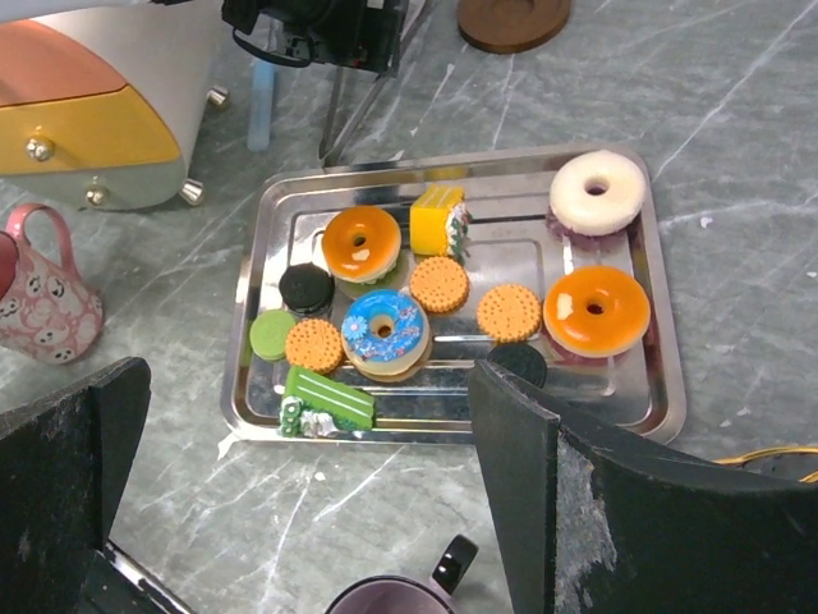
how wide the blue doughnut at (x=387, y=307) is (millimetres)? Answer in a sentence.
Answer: My estimate is 64 mm.
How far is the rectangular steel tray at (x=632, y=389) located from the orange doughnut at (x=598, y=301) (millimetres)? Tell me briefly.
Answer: Estimated: 67 mm.
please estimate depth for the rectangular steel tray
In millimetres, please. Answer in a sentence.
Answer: That's 396 mm.
